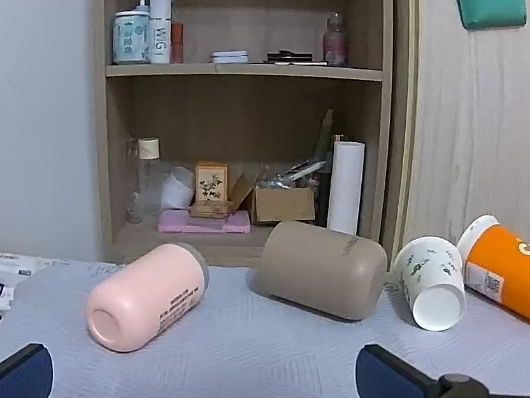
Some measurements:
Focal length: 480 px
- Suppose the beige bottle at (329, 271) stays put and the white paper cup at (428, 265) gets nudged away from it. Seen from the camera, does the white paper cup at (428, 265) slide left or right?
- right
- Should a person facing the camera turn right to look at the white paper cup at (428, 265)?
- no
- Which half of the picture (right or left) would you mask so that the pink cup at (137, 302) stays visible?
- right
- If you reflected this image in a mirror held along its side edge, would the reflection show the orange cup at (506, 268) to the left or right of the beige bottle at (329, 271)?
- left
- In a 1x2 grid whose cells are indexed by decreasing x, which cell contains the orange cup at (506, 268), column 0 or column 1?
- column 0
